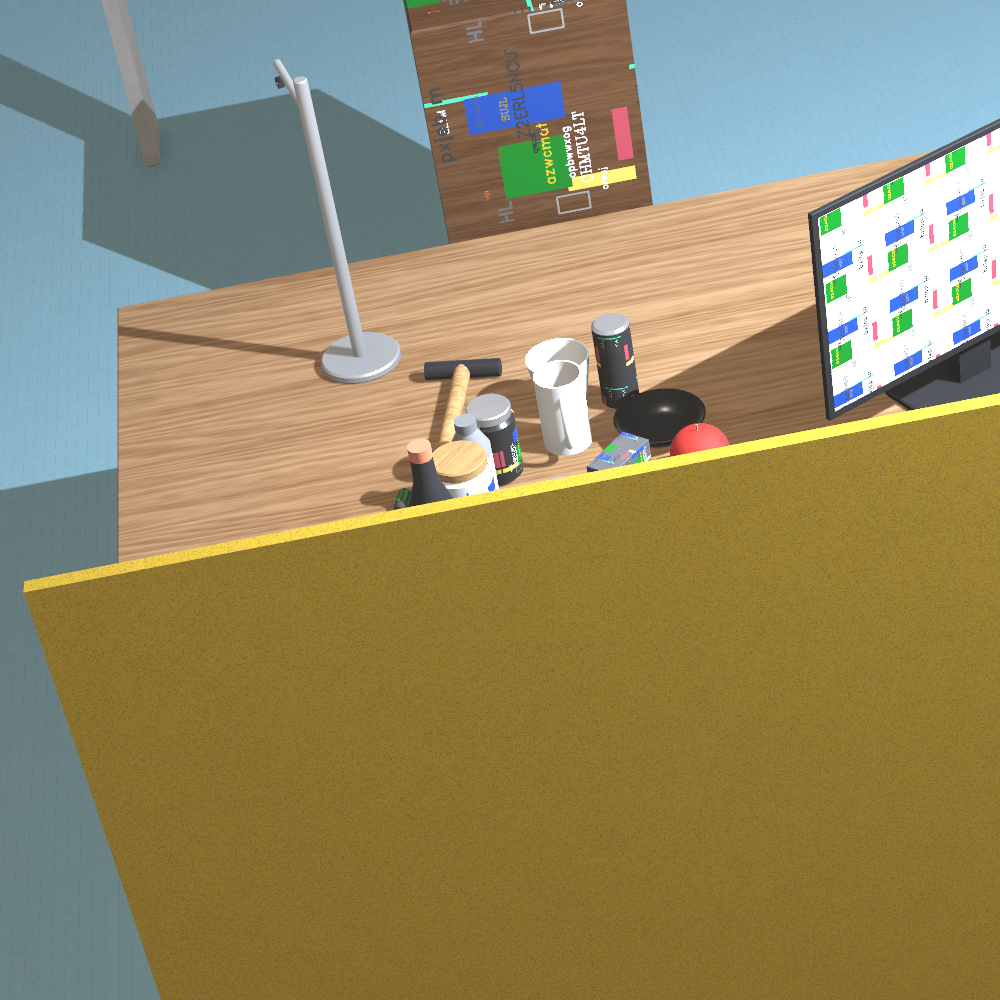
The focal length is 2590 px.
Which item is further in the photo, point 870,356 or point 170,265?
point 170,265

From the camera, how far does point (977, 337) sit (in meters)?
3.509

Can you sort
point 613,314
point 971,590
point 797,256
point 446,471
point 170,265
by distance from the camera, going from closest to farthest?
point 971,590, point 446,471, point 613,314, point 797,256, point 170,265

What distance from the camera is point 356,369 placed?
149.24 inches

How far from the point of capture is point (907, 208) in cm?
331.9

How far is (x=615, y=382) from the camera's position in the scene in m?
3.602

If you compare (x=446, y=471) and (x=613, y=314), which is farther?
(x=613, y=314)

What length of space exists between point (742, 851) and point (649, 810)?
5.73 inches

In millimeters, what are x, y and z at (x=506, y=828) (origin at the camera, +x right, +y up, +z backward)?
(8, -399, -3150)

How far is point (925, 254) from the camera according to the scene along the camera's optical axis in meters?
3.377

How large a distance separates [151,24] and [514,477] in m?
3.111

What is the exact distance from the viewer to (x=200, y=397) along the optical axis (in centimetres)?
381.9

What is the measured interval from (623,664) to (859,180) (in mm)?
1289

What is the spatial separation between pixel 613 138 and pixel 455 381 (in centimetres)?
100.5

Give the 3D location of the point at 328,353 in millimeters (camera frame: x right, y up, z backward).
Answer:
(-254, 217, -3836)

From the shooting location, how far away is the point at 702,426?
3450 mm

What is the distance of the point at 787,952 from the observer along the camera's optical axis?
10.950 ft
